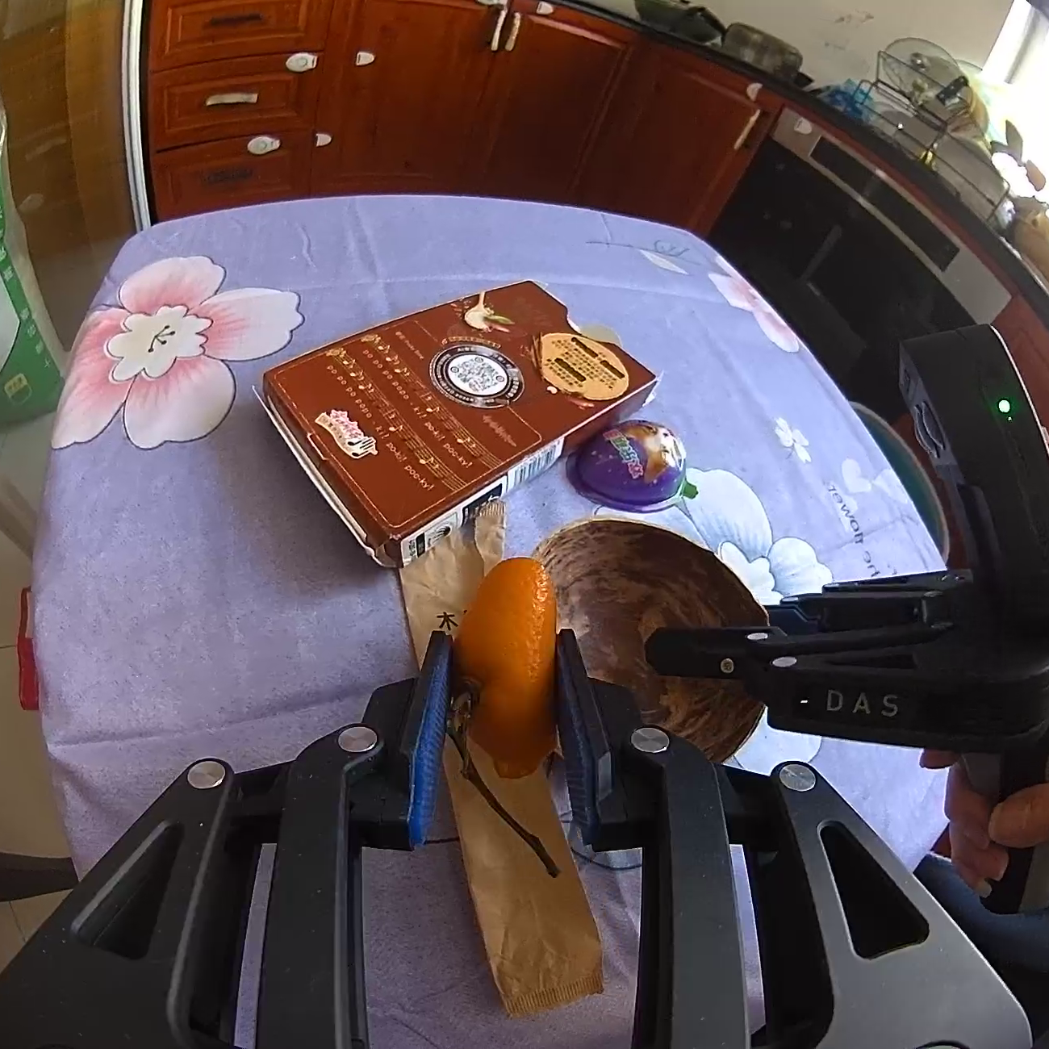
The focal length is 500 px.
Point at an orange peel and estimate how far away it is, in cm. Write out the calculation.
Position in the image: (512, 637)
Edges: (458, 666), (554, 668)
Span in pixels = √((554 - 458)² + (668 - 666)²) = 96 px
Real span ≈ 2.2 cm
Distance from the camera = focal length × real span / span in pixels = 500 × 2.2 / 96 = 11.5 cm
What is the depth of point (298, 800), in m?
0.062
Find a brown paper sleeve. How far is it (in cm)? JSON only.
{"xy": [528, 904], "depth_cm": 13.4}
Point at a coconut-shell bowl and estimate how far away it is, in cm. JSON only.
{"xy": [640, 581], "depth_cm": 20.3}
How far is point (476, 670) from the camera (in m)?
0.109
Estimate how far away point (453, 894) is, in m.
0.133
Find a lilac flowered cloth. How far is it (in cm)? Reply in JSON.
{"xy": [189, 606], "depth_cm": 15.8}
